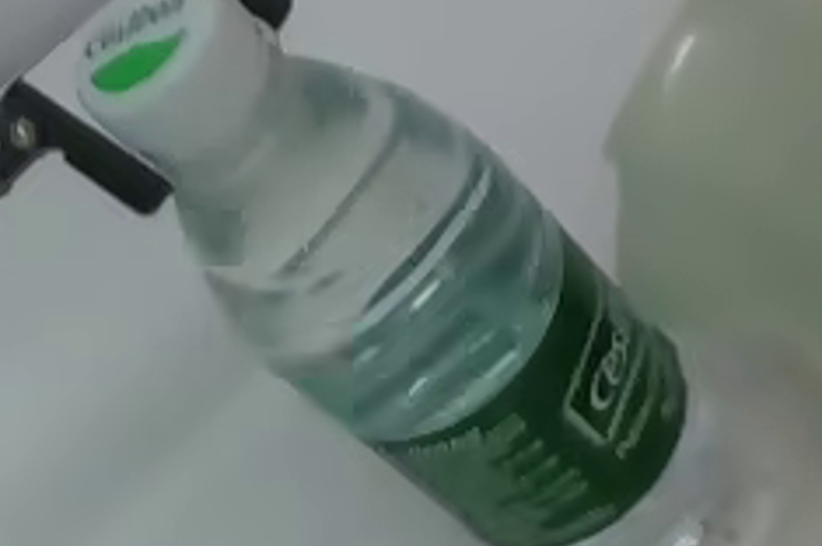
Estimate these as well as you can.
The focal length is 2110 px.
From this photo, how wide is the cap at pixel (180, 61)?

3.1 cm.

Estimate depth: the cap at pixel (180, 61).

36.5 cm.

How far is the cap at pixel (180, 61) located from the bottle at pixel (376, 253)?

5.2 cm.

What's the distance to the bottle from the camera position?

38.7 cm.

